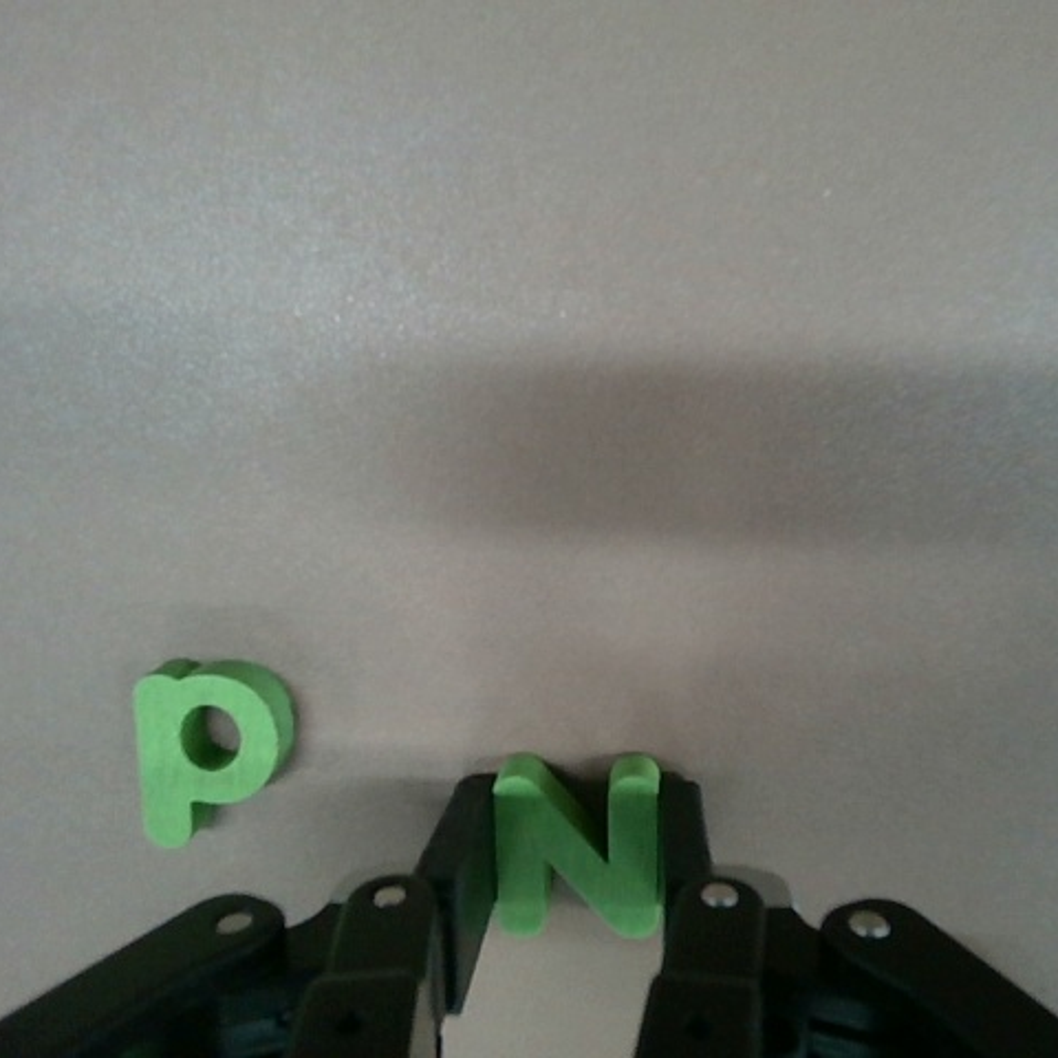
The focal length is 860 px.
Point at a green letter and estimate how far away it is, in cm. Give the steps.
Location: (192, 772)
Edges: (139, 752), (287, 752)
Apparent span = 287 − 139 = 148 px
Physical span ≈ 2.5 cm
Depth = focal length × physical span / apparent span = 860 × 2.5 / 148 = 14.5 cm
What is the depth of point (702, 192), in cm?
13.8
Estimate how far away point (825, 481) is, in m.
0.148
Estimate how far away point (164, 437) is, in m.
0.143
